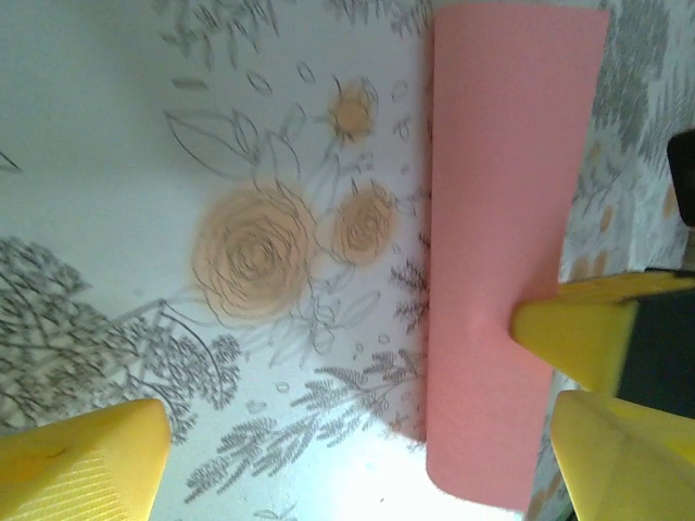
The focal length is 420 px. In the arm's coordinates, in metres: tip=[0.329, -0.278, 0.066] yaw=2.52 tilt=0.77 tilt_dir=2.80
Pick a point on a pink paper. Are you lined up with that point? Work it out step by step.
Pink paper: pixel (515, 65)
Where the gripper would land if lowered straight down: (248, 346)
Error right in the picture ≈ 0.081 m
Error up in the picture ≈ 0.083 m
Picture right, in the arm's axes = (cos(yaw), sin(yaw)) = (cos(2.52), sin(2.52)) = (-0.813, 0.582)
Picture up, in the arm's axes = (-sin(yaw), cos(yaw)) = (-0.582, -0.813)
Move = error right * picture right + error up * picture up = 0.081 * (-0.813, 0.582) + 0.083 * (-0.582, -0.813) = (-0.114, -0.020) m
Goal = tip + move = (0.329, -0.278) + (-0.114, -0.020) = (0.215, -0.298) m
Length of the move = sqrt((-0.114)^2 + (-0.020)^2) = 0.116 m
Lined up (within 0.02 m)? 0.116 >= 0.02, so no
